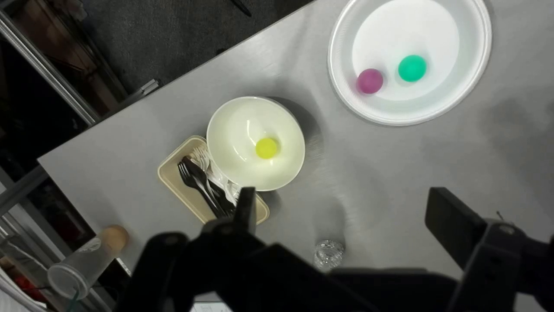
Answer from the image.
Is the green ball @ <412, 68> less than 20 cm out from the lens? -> No
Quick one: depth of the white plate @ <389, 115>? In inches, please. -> 21 in
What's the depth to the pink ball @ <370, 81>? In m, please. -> 0.50 m
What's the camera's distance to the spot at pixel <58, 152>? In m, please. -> 0.77 m
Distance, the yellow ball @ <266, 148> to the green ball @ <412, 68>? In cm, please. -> 27 cm
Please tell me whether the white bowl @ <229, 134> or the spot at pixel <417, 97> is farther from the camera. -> The white bowl @ <229, 134>
